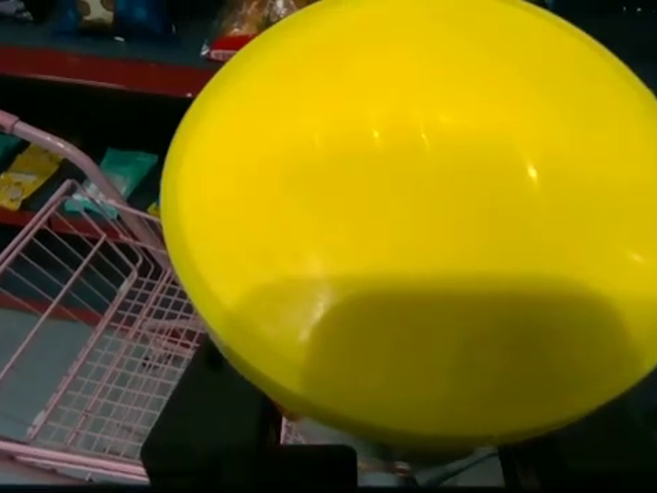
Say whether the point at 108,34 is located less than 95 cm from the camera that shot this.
yes
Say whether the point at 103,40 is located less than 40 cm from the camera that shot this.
no
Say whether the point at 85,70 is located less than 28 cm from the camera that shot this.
no
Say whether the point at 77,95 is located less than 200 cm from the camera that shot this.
yes
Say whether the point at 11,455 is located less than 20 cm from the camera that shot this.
no
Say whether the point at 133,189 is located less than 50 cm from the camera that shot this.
no
